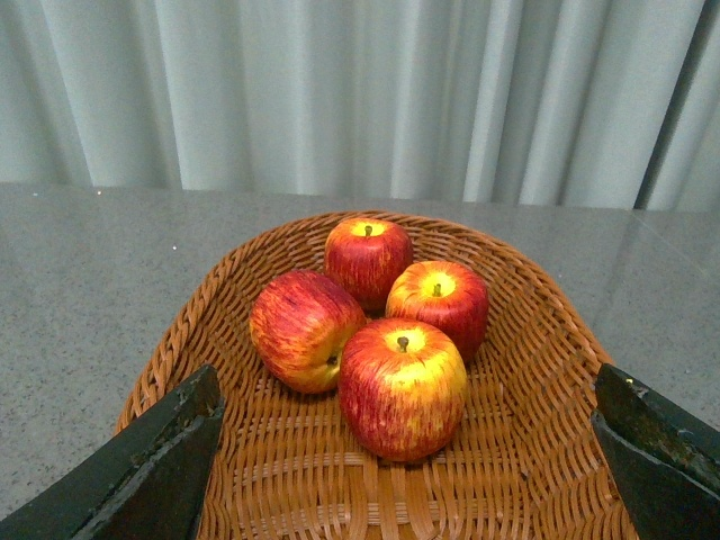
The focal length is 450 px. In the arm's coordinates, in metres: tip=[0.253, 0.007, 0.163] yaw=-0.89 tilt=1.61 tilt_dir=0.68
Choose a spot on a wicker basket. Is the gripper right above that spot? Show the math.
Wicker basket: at (282, 485)
Spot straight below the gripper: below the picture
Error right in the picture ≈ -0.044 m
Error up in the picture ≈ 0.078 m
Picture right, in the arm's axes = (cos(yaw), sin(yaw)) = (cos(-0.89), sin(-0.89)) = (0.629, -0.777)
Picture up, in the arm's axes = (-sin(yaw), cos(yaw)) = (0.777, 0.629)
Move = error right × picture right + error up × picture up = -0.044 × (0.629, -0.777) + 0.078 × (0.777, 0.629) = (0.033, 0.083) m
Target = tip + move = (0.253, 0.007) + (0.033, 0.083) = (0.286, 0.090) m
Length of the move = √(0.033² + 0.083²) = 0.089 m
Lined up (within 0.02 m)? 0.089 ≥ 0.02, so no
